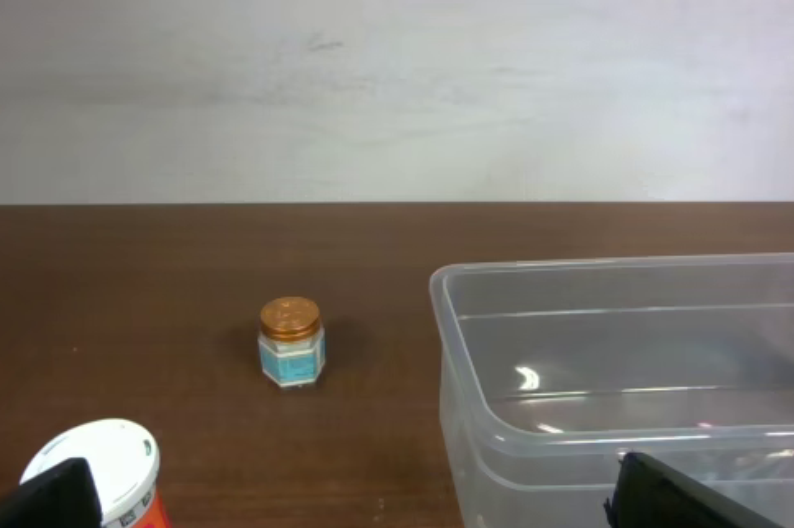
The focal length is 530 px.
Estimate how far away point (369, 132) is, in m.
0.58
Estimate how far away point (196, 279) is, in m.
0.48
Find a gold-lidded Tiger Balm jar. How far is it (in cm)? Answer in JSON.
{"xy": [291, 343], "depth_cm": 34.0}
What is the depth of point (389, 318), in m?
0.43
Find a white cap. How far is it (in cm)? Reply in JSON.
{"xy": [114, 441], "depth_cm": 16.3}
